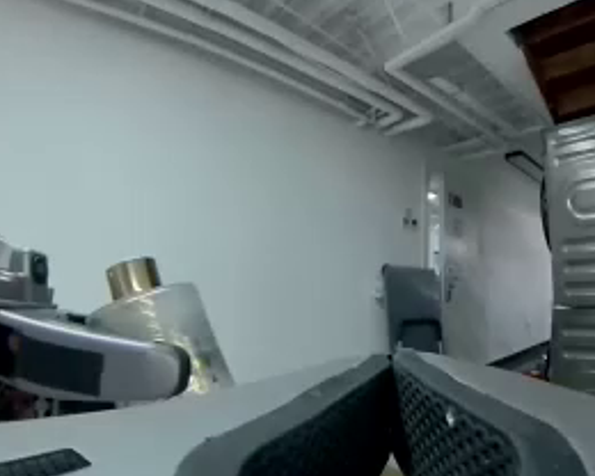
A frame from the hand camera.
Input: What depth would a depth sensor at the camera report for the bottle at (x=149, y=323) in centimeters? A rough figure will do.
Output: about 19 cm
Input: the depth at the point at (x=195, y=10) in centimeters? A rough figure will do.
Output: about 162 cm
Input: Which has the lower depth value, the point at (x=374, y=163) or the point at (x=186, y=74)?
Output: the point at (x=186, y=74)
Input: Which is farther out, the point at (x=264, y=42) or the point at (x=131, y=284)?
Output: the point at (x=264, y=42)
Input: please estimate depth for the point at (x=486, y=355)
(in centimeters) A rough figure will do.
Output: about 314 cm
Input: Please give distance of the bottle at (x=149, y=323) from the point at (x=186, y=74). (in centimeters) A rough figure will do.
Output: about 208 cm
